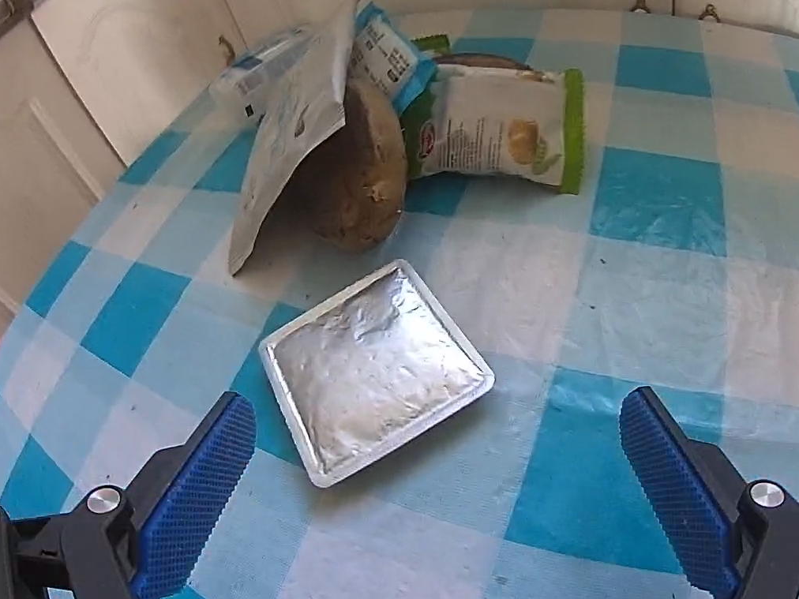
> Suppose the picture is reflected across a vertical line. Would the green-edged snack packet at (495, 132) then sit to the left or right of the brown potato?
Left.
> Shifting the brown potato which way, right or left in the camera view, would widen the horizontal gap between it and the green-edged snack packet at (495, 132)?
Left.
